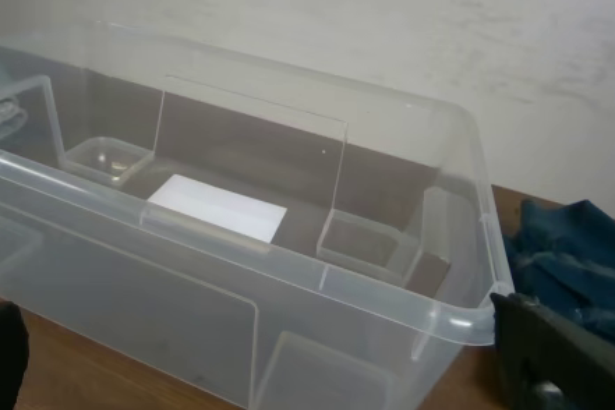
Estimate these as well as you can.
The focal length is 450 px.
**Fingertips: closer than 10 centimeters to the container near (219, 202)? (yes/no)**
no

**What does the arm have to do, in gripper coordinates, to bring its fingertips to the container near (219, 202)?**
2.3 centimeters to the left / 15.1 centimeters down / 31.4 centimeters forward

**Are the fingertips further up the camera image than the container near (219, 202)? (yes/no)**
no

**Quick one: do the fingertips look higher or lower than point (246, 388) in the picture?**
higher

